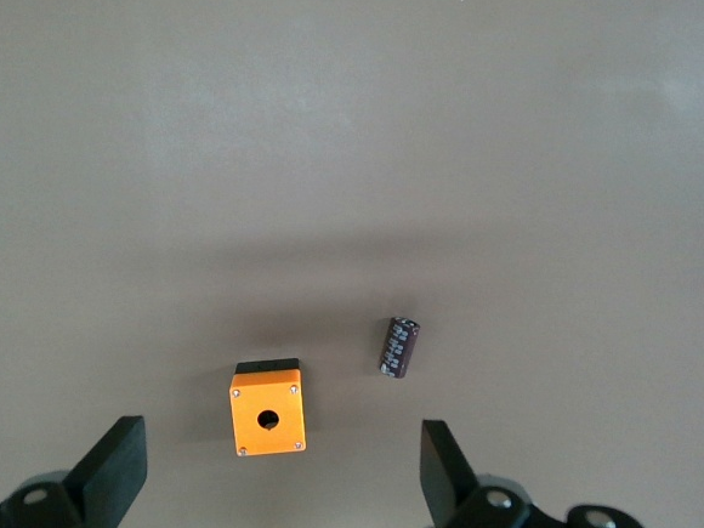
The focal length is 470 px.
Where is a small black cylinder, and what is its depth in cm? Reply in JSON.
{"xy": [403, 330], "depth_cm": 51.1}
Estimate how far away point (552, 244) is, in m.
0.525
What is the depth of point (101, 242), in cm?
49.6
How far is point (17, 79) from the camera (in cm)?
45.9
